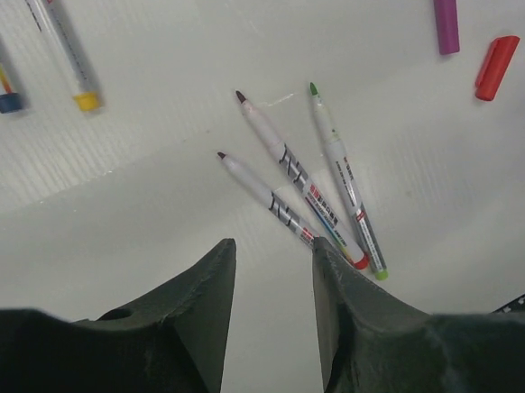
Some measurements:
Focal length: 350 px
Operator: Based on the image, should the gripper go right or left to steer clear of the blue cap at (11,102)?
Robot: right
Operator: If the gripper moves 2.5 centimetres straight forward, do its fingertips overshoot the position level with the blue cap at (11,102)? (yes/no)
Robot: no
